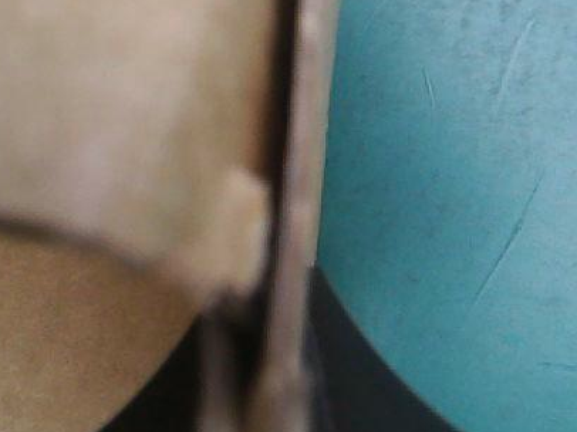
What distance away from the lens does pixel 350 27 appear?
0.760 ft

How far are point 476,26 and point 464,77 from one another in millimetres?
17

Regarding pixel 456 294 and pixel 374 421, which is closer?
pixel 374 421

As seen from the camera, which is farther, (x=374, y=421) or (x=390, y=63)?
(x=390, y=63)

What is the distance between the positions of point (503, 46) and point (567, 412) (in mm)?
120

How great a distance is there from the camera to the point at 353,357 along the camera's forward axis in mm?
92

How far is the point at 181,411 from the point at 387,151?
0.169 metres

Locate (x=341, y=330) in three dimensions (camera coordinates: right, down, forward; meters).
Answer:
(0.007, 0.015, 0.098)

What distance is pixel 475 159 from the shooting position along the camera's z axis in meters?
0.232

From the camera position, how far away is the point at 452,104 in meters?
0.231

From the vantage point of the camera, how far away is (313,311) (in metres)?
0.103

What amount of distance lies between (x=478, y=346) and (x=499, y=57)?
95 mm

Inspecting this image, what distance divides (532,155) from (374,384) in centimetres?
16.4

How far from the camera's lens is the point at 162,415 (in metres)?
0.078

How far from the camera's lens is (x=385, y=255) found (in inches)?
9.54

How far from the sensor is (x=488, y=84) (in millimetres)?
228

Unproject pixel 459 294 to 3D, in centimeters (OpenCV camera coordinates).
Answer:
(5.7, 2.6, 24.1)

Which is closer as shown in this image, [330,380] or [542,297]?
[330,380]

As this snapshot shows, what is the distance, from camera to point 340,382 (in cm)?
8.6

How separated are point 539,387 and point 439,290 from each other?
4.4 centimetres

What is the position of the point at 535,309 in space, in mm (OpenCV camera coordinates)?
(80, 29, 238)
